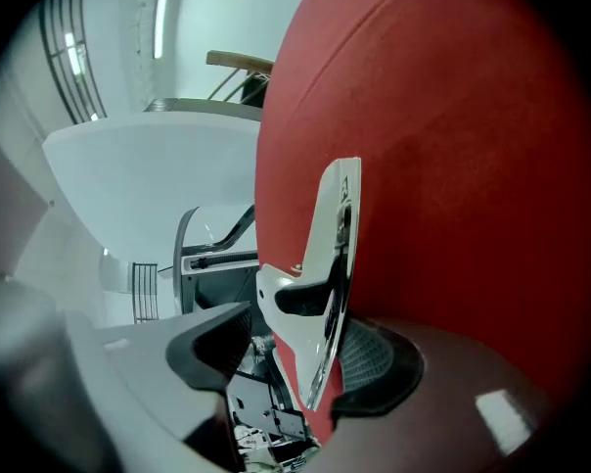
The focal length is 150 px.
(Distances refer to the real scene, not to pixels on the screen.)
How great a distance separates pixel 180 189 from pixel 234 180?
36.5cm

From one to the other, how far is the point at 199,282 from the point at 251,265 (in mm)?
224

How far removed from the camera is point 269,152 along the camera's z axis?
241 millimetres

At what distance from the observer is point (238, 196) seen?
0.918m

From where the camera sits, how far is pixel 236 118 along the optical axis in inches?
21.67

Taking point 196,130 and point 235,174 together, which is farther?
point 235,174

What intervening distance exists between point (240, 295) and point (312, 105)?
24.74 inches

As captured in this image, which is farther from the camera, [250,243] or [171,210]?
[171,210]

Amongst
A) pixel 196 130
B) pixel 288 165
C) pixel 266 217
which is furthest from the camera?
pixel 196 130

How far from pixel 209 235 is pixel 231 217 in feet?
0.429

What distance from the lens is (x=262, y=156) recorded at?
0.924ft

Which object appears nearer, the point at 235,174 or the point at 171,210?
the point at 235,174

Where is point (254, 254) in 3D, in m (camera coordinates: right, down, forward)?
(-0.172, 0.075, 0.613)

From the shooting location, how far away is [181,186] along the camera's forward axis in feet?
2.412

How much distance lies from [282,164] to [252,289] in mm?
534

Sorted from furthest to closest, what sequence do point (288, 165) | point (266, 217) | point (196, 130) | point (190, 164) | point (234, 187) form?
1. point (234, 187)
2. point (190, 164)
3. point (196, 130)
4. point (266, 217)
5. point (288, 165)

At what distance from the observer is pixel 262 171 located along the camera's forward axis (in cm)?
27.9

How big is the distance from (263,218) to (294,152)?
143mm

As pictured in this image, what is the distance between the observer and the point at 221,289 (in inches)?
21.09

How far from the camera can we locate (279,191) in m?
0.203

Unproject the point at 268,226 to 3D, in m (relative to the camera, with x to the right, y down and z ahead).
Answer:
(-0.046, -0.017, 0.250)

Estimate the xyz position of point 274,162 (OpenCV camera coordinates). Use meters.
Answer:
(-0.033, -0.119, 0.219)

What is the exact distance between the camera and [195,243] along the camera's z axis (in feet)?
1.777
